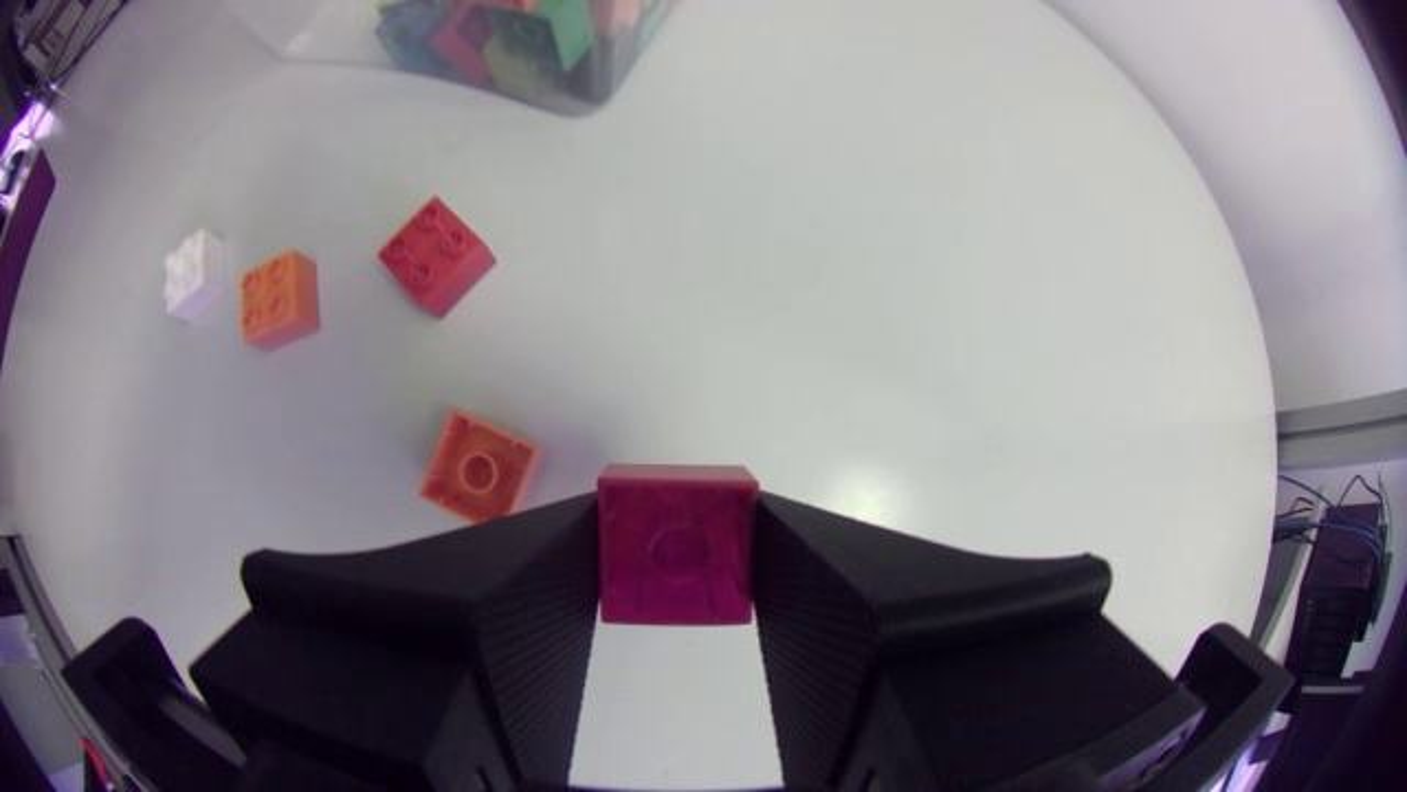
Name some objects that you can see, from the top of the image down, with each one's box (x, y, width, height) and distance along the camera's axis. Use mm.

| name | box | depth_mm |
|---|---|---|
| clear plastic container | [229, 0, 448, 114] | 149 |
| green toy brick | [488, 0, 106, 70] | 137 |
| red toy brick | [429, 0, 66, 84] | 150 |
| green toy brick | [481, 35, 75, 64] | 169 |
| red toy brick | [380, 198, 115, 119] | 157 |
| orange toy brick | [240, 251, 81, 99] | 147 |
| orange toy brick | [420, 409, 121, 115] | 148 |

